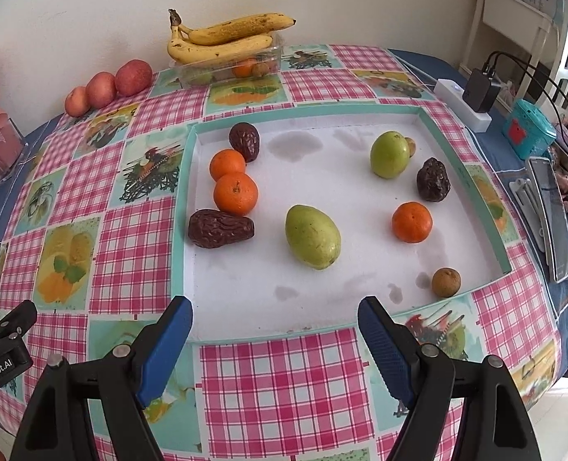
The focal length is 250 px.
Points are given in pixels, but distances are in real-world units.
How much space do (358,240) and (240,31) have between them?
0.375 m

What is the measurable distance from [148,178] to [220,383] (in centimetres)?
23.7

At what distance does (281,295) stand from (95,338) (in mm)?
186

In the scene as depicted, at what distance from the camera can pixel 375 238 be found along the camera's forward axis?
0.216 m

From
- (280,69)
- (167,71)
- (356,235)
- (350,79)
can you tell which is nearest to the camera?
(356,235)

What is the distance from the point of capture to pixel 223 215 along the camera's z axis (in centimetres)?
20.2

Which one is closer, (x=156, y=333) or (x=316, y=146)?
(x=156, y=333)

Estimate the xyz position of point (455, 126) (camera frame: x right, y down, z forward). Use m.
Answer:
(0.257, -0.155, 0.291)

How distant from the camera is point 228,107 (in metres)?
0.313

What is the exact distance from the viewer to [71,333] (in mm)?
175

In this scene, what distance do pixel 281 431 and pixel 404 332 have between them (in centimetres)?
13.4

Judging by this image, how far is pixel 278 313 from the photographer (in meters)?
0.189

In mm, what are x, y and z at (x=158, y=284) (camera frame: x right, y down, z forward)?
(-113, 49, 204)

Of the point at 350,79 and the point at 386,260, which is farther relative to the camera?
the point at 350,79

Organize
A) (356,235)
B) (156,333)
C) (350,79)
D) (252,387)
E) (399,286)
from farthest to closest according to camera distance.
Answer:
(350,79) → (356,235) → (399,286) → (252,387) → (156,333)

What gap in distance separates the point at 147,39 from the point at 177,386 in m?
0.598

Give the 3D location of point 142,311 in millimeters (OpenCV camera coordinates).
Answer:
(-125, 72, 192)

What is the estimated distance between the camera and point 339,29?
0.411 metres

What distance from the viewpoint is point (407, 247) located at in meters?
0.210

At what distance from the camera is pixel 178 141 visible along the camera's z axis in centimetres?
29.4

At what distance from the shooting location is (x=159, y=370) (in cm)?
6.8

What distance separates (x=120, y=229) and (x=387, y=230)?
0.273 m

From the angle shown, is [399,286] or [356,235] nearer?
[399,286]
